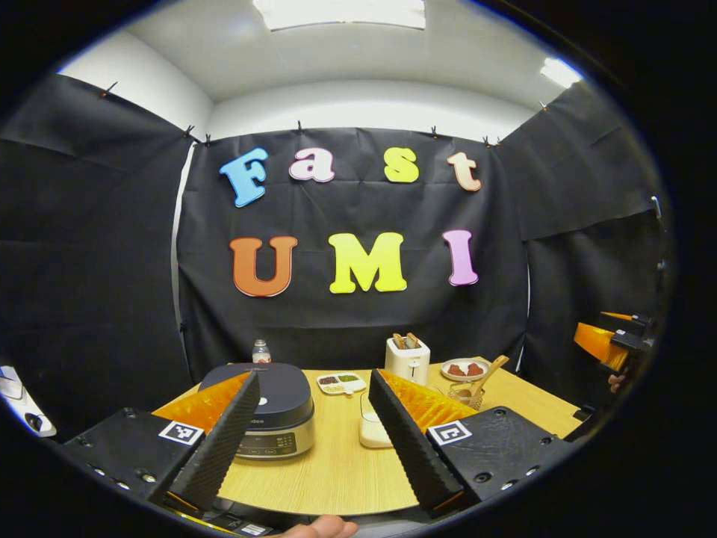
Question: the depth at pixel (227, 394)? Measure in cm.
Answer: 9.5 cm

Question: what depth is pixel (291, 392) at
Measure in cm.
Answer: 33.7 cm

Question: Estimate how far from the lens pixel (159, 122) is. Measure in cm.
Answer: 61.1 cm

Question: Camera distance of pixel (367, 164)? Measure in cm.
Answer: 103.5 cm

